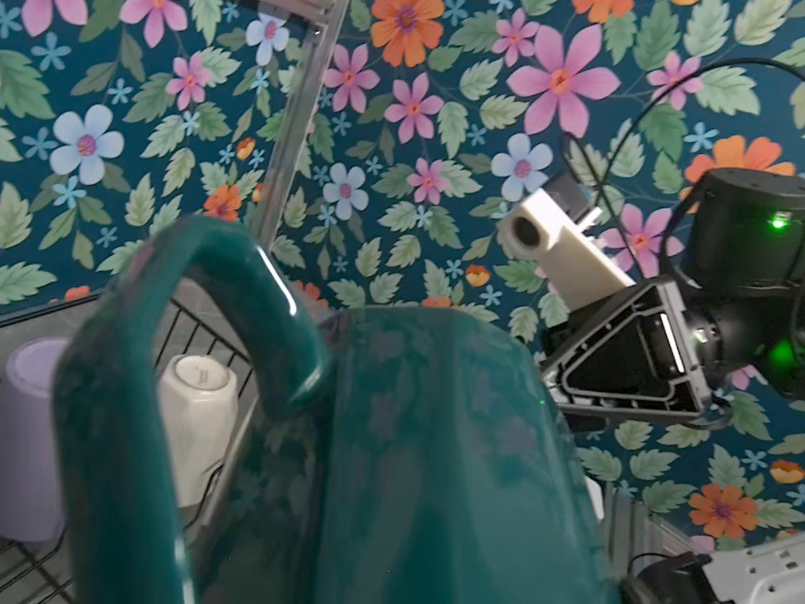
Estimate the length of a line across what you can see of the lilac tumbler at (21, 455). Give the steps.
Actual size ≈ 14.0 cm
Opposite edges: (19, 540), (24, 345)
Apparent size = √((24 - 19)² + (540 - 345)²) = 195 px
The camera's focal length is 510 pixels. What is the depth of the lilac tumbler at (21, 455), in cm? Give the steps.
Depth = focal length · actual size / apparent size = 510 · 14.0 / 195 = 36.6 cm
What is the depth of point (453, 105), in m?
0.76
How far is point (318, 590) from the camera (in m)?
0.07
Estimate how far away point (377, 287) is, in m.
0.90
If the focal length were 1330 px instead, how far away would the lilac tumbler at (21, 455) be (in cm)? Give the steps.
Depth = focal length · actual size / apparent size = 1330 · 14.0 / 195 = 95.5 cm
